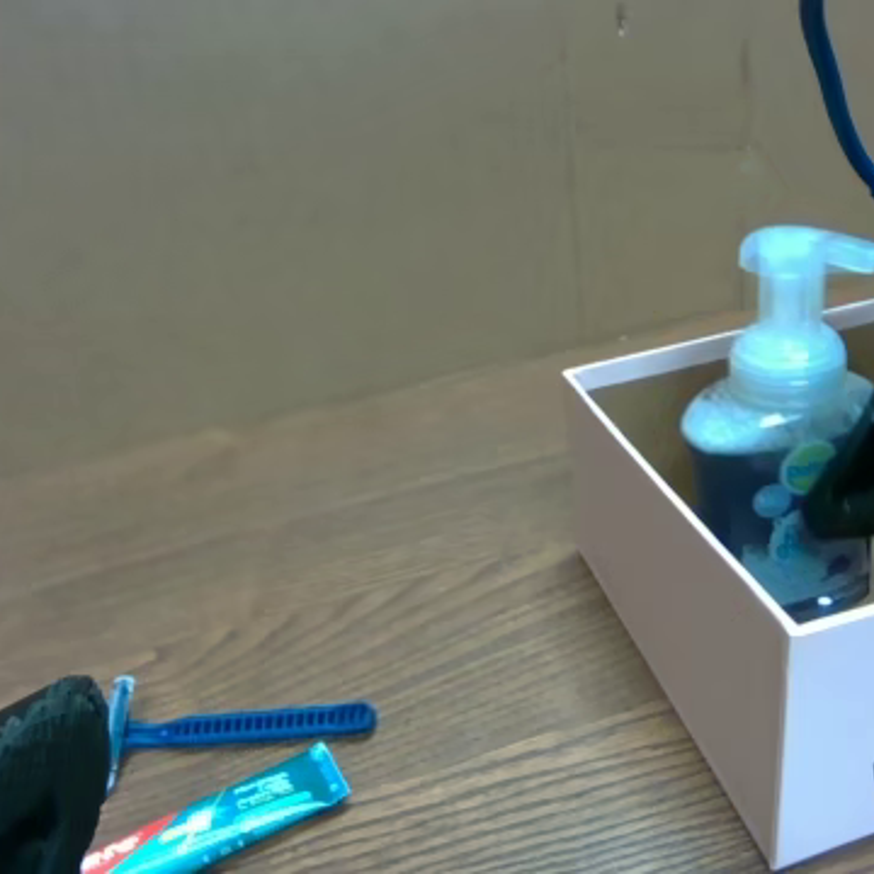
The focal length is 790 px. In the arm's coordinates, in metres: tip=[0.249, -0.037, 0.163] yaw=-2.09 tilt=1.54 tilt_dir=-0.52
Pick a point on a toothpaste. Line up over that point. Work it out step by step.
Toothpaste: at (197, 836)
Where the gripper would land: below the picture
Offset right in the picture ≈ -0.127 m
Offset up in the picture ≈ 0.109 m
Picture right, in the arm's axes = (cos(yaw), sin(yaw)) = (cos(-2.09), sin(-2.09)) = (-0.496, -0.868)
Picture up, in the arm's axes = (-sin(yaw), cos(yaw)) = (0.868, -0.496)
Move = offset right · picture right + offset up · picture up = -0.127 · (-0.496, -0.868) + 0.109 · (0.868, -0.496) = (0.158, 0.056) m
Target = tip + move = (0.249, -0.037) + (0.158, 0.056) = (0.407, 0.019) m
Length of the move = √(0.158² + 0.056²) = 0.168 m
Lined up before the move (within 0.02 m)? 0.168 ≥ 0.02, so no
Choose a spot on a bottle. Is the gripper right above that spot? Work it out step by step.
Bottle: at (770, 421)
Where the gripper would land: below the picture
Offset right in the picture ≈ 0.097 m
Offset up in the picture ≈ 0.207 m
Picture right, in the arm's axes = (cos(yaw), sin(yaw)) = (cos(-2.09), sin(-2.09)) = (-0.496, -0.868)
Picture up, in the arm's axes = (-sin(yaw), cos(yaw)) = (0.868, -0.496)
Move = offset right · picture right + offset up · picture up = 0.097 · (-0.496, -0.868) + 0.207 · (0.868, -0.496) = (0.132, -0.187) m
Target = tip + move = (0.249, -0.037) + (0.132, -0.187) = (0.381, -0.224) m
Length of the move = √(0.132² + (-0.187)²) = 0.229 m
Lined up (within 0.02 m)? 0.229 ≥ 0.02, so no
